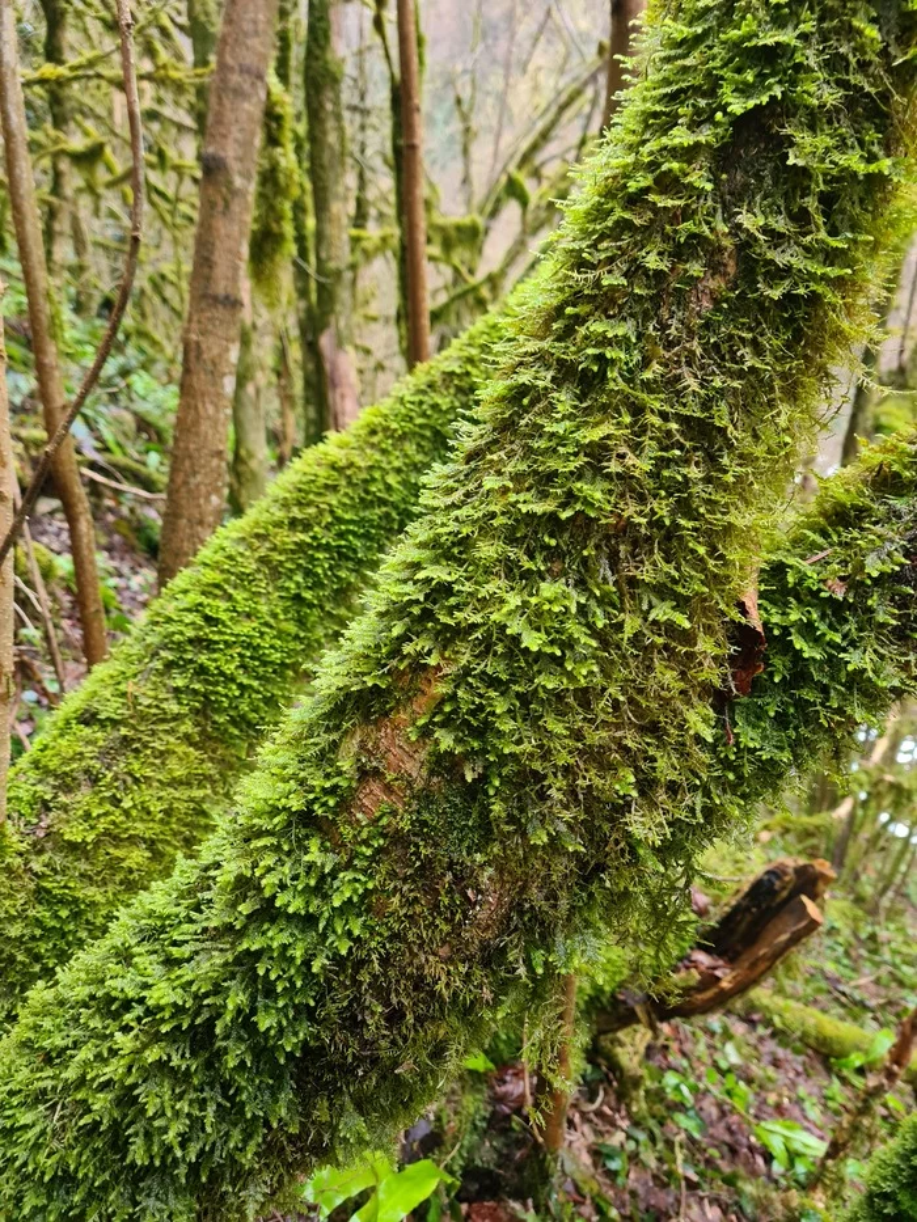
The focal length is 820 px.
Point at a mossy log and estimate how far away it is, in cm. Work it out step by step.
Location: (730, 947)
Endpoints: (599, 1034), (832, 871)
Span in pixels = sqrt((832 - 599)^2 + (1034 - 871)^2) = 284 px
Actual span ≈ 41.3 cm
Distance from the camera = focal length * actual span / span in pixels = 820 * 41.3 / 284 = 119.2 cm
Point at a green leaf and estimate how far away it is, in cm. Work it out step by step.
Location: (402, 1192)
Endpoints: (351, 1221), (440, 1168)
Span in pixels = sqrt((440 - 351)^2 + (1221 - 1168)^2) = 104 px
Actual span ≈ 10.1 cm
Distance from the camera = focal length * actual span / span in pixels = 820 * 10.1 / 104 = 79.6 cm
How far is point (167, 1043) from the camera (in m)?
0.582
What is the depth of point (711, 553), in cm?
59.9
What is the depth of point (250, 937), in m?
0.585
